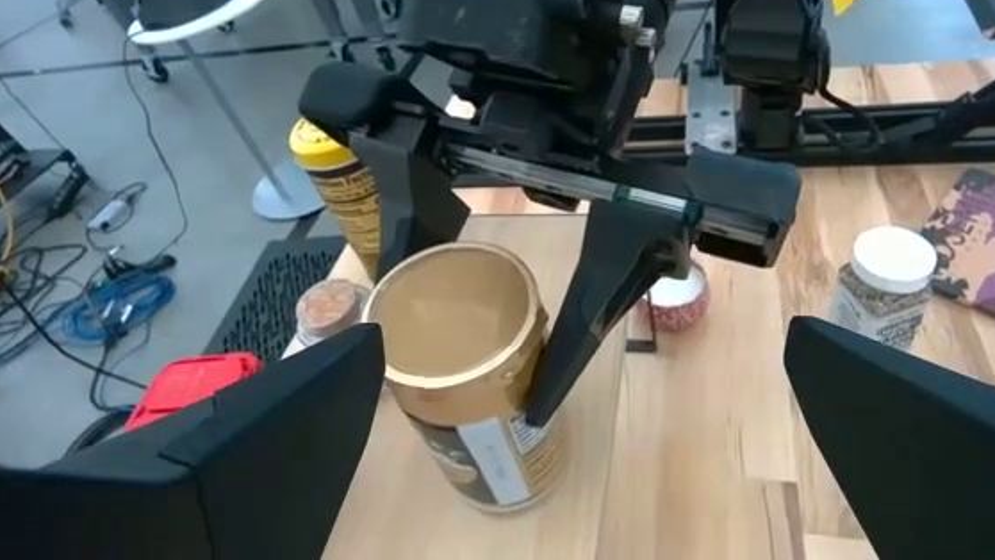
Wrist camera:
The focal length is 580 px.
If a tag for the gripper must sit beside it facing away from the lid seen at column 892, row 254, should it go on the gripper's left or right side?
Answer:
left
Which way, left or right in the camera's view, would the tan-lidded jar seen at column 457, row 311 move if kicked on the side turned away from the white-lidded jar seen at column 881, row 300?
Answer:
right
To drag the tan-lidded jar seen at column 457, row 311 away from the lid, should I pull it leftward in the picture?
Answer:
yes
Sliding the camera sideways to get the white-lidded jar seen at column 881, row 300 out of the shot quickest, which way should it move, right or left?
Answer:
left
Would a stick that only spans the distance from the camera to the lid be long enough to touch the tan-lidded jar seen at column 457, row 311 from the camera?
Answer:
yes
